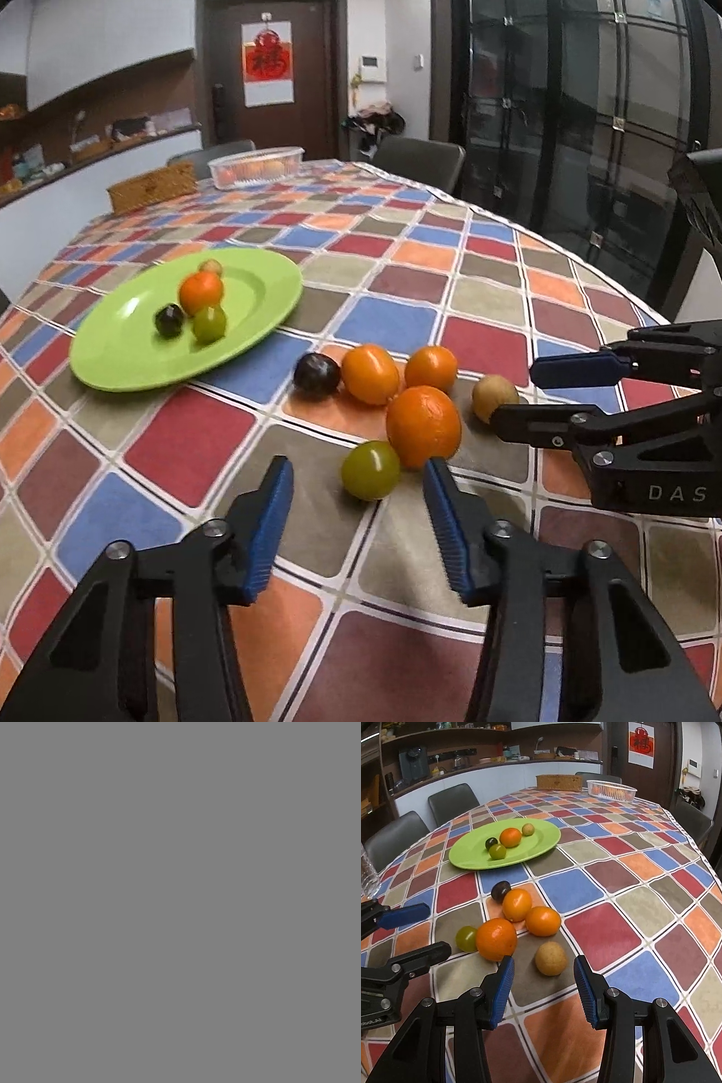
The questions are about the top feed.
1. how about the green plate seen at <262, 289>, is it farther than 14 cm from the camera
Yes.
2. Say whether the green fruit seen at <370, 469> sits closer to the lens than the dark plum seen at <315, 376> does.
Yes.
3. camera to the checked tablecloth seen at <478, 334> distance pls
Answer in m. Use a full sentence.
The estimated depth of the checked tablecloth seen at <478, 334> from the camera is 0.255 m.
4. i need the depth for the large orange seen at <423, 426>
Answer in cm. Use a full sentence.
In camera coordinates, the large orange seen at <423, 426> has a depth of 14.7 cm.
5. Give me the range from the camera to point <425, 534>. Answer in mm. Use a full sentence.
In camera coordinates, point <425, 534> has a depth of 138 mm.
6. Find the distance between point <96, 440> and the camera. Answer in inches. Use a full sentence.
Looking through the camera, point <96, 440> is about 6.7 in away.
